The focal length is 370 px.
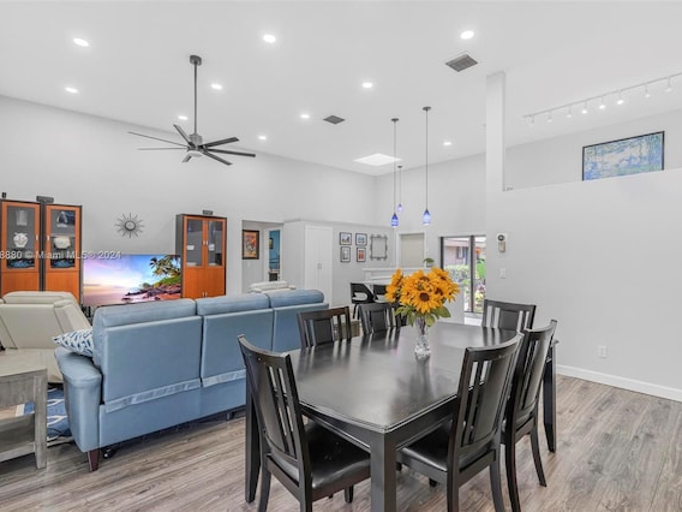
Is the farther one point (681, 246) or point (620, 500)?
point (681, 246)

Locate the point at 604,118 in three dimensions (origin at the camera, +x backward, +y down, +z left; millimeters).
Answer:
(-5700, -2148, -4123)

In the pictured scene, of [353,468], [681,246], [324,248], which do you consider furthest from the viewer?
[324,248]

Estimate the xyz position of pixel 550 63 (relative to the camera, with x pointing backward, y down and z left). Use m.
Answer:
(-4.20, -2.21, -2.41)

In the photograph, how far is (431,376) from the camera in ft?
6.07

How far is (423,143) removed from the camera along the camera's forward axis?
7.35 meters

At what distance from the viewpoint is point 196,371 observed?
2769 mm

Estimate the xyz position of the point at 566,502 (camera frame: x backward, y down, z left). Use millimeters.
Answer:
(-2041, 1377, -1258)

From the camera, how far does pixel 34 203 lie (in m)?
5.35

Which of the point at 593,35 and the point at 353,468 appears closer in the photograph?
the point at 353,468

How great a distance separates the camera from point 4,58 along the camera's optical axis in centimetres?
441

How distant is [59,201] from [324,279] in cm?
503

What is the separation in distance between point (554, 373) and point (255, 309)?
230 cm

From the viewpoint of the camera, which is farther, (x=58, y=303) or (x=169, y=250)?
(x=169, y=250)

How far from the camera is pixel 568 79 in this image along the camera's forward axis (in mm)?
4573

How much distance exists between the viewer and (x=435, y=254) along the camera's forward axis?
8.83m

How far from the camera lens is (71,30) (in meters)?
3.81

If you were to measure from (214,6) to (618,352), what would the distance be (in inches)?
206

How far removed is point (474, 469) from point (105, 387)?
2207 millimetres

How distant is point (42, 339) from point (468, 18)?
5168mm

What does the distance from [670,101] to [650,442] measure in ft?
15.9

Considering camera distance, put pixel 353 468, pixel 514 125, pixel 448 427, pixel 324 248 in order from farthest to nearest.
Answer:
pixel 324 248
pixel 514 125
pixel 448 427
pixel 353 468

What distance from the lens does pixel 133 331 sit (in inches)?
96.7
